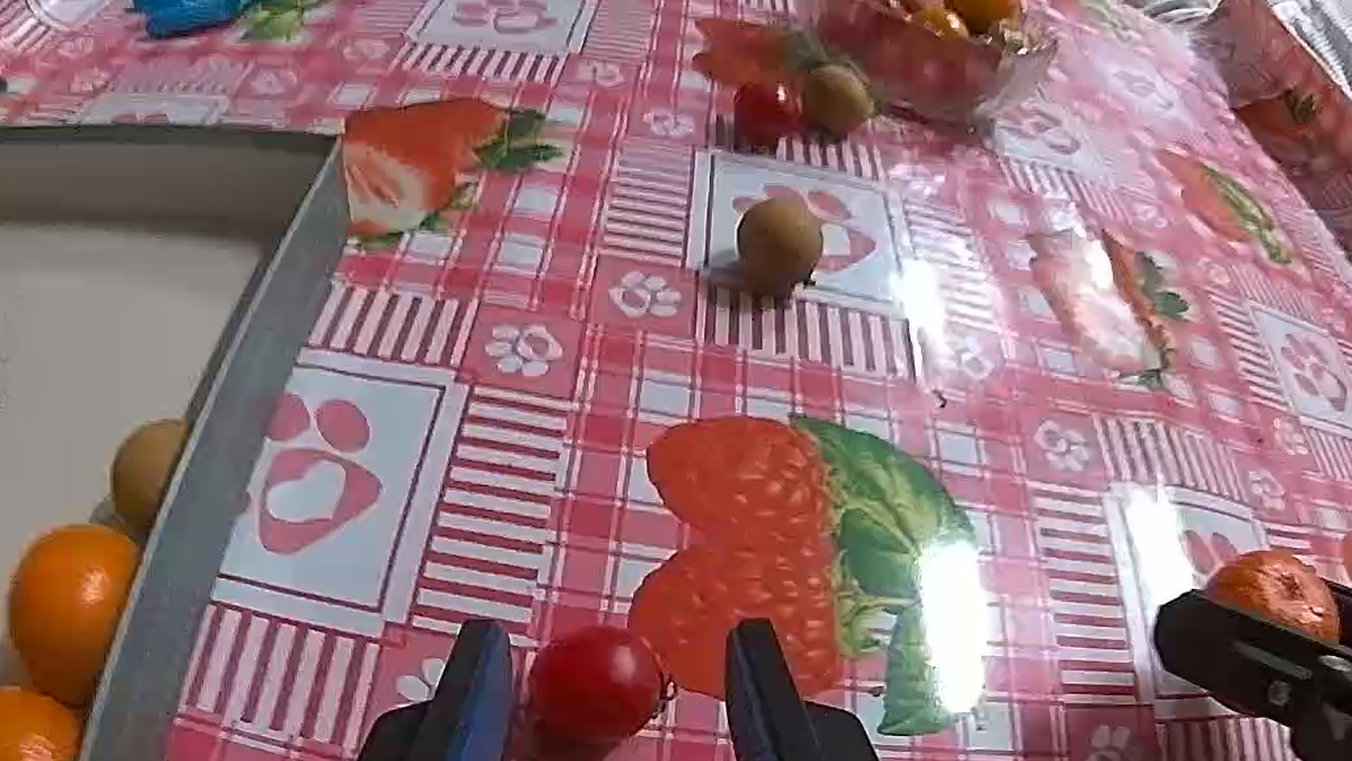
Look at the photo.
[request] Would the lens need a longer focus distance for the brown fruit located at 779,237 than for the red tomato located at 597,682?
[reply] yes
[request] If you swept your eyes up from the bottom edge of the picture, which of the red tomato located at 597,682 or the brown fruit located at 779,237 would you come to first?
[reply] the red tomato
